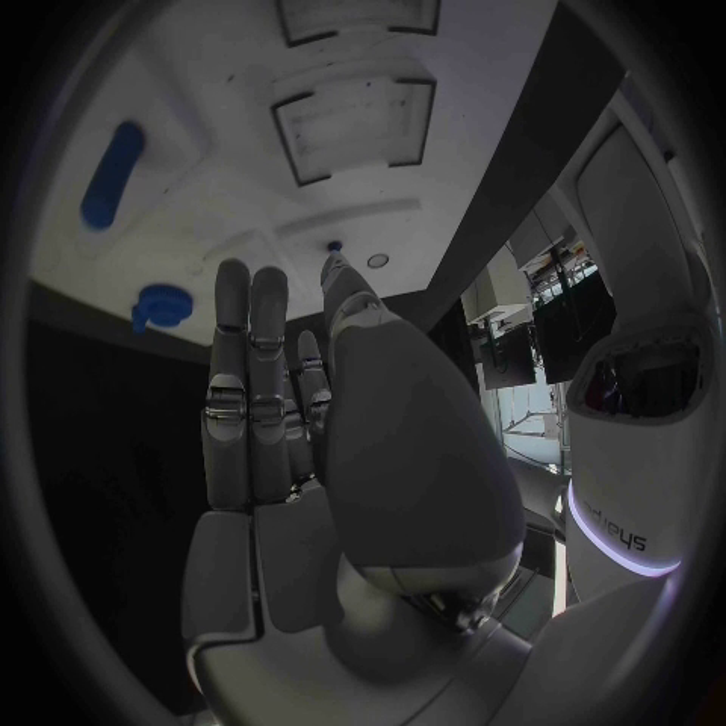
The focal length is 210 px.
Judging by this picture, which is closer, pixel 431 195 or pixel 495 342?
pixel 431 195

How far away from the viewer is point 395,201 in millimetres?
132

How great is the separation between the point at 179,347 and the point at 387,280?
1.164ft

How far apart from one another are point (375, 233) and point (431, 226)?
0.054 metres

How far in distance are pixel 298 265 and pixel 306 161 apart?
4.11 inches

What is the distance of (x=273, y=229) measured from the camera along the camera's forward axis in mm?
131

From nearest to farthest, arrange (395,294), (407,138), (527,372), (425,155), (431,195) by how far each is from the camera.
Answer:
(407,138) → (425,155) → (431,195) → (395,294) → (527,372)

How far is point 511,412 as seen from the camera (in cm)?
281.4

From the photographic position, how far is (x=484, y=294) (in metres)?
1.352

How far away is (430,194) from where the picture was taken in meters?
0.127

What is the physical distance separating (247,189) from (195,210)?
0.037 meters

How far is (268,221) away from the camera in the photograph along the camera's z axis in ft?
0.404

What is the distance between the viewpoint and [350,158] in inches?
3.18

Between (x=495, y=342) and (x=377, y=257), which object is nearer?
(x=377, y=257)

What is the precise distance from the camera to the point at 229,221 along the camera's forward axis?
0.361 ft

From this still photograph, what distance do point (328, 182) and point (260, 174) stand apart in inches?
1.66

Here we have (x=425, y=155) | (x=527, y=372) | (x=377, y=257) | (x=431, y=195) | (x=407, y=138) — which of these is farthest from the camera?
(x=527, y=372)

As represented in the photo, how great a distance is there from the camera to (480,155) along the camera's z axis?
0.095m

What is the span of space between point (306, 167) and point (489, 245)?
23.1 centimetres

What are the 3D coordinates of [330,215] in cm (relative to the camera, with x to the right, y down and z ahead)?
(-2.0, -8.5, 13.3)

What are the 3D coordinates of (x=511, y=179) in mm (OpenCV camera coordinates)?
(127, -121, 113)

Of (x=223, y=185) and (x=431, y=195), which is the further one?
(x=431, y=195)

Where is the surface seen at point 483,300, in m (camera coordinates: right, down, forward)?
(0.974, -0.386, 1.377)
